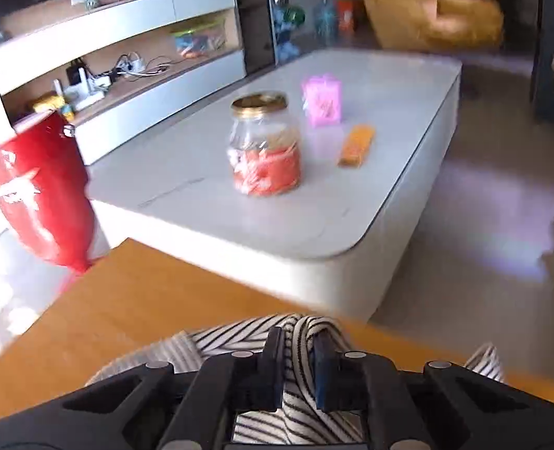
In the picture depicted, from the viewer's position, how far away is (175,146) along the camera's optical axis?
820 mm

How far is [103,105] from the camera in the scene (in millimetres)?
1867

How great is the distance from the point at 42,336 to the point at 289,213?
1.238ft

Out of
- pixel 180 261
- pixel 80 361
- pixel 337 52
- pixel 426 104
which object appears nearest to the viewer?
pixel 80 361

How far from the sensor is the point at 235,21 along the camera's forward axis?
2.48 metres

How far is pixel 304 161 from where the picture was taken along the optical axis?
68.6cm

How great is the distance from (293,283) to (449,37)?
179.0 centimetres

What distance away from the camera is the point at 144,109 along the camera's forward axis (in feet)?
6.78

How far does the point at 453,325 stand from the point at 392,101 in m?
0.57

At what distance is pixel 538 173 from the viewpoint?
1310 mm

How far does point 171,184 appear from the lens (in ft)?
2.25

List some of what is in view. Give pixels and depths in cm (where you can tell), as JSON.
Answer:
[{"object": "glass jar", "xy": [263, 147]}, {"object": "pink box", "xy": [322, 99], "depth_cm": 78.1}, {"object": "white coffee table", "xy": [344, 215], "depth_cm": 54.5}, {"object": "red vase", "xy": [36, 188], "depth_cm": 73.5}, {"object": "striped shirt", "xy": [297, 406]}]

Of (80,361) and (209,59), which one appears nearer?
(80,361)

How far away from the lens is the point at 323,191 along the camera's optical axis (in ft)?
1.97

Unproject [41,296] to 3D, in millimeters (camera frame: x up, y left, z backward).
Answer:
(-227, 793, -1113)

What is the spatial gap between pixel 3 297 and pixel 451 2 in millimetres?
2723

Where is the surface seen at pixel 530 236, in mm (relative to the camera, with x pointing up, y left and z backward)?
(-27, -799, -1036)

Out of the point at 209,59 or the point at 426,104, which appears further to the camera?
the point at 209,59
